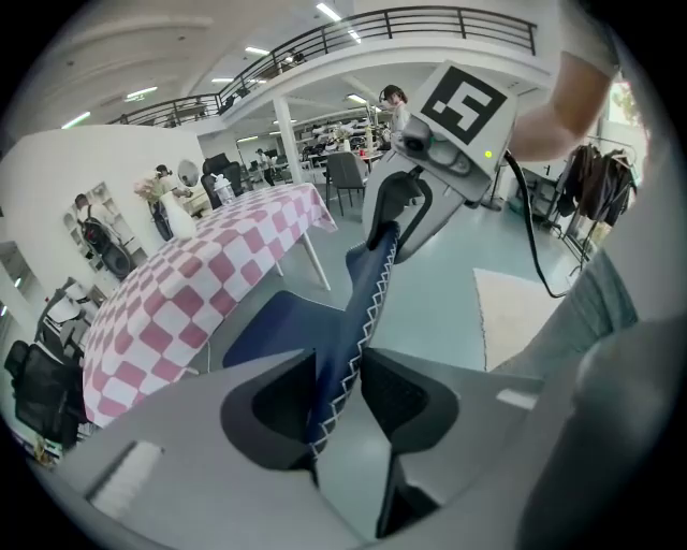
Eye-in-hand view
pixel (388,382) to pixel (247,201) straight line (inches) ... 36
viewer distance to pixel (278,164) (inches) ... 177
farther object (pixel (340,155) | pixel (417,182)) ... pixel (340,155)
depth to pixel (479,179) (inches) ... 4
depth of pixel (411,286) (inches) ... 44
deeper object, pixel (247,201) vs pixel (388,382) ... pixel (247,201)
